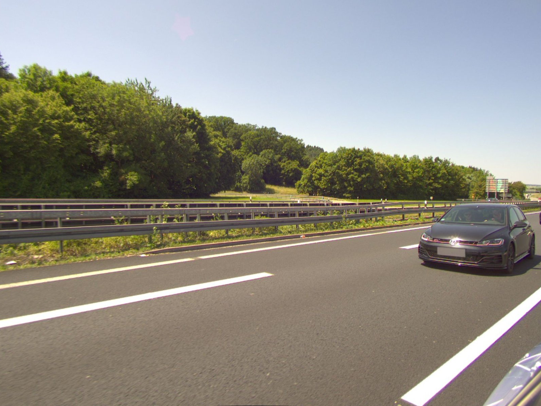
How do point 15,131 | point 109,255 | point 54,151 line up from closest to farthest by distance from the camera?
point 109,255 → point 15,131 → point 54,151

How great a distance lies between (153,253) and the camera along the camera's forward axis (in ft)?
30.4

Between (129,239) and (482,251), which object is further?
(129,239)

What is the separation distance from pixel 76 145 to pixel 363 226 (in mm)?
31364

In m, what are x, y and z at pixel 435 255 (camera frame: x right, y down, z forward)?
(3.74, 1.15, 7.80)

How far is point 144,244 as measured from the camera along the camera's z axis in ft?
31.7

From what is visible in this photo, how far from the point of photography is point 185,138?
45482mm

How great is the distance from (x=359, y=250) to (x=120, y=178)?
109ft

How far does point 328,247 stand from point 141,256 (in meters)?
5.54

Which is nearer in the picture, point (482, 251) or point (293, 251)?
point (482, 251)

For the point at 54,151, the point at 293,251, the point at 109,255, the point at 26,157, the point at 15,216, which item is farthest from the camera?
the point at 54,151

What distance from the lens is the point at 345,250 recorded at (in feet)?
33.3

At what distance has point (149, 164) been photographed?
133 ft

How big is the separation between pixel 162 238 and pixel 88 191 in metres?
28.5

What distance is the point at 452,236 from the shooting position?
746cm

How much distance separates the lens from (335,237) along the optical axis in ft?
44.7

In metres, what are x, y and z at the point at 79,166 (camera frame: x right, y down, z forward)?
(-22.43, -4.11, 38.49)

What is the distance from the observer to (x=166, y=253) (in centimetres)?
948

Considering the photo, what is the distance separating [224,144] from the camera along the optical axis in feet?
213

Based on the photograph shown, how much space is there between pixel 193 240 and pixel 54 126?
1216 inches

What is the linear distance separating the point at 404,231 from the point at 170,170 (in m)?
34.1

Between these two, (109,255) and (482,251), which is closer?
(482,251)

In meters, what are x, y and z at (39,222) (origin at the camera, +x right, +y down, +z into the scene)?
(-6.68, 0.53, 9.46)
